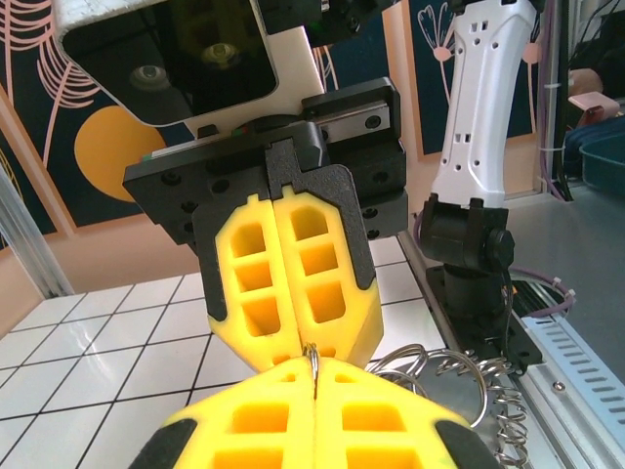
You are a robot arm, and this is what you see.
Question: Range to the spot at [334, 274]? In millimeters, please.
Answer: 112 millimeters.

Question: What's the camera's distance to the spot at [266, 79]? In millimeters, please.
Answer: 111 millimeters.

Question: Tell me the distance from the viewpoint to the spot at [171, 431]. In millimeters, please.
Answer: 61 millimeters.

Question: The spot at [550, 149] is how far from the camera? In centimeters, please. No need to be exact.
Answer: 68 centimeters.

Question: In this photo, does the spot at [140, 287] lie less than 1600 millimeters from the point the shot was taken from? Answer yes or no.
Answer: Yes.

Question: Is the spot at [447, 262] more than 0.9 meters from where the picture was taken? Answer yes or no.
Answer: No.

